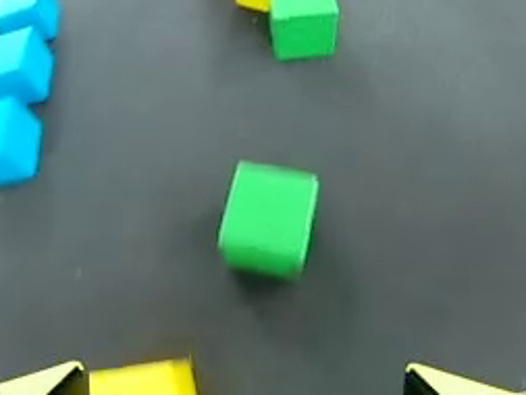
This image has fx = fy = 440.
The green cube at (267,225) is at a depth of 0.147 metres.
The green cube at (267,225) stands 0.029 metres high.
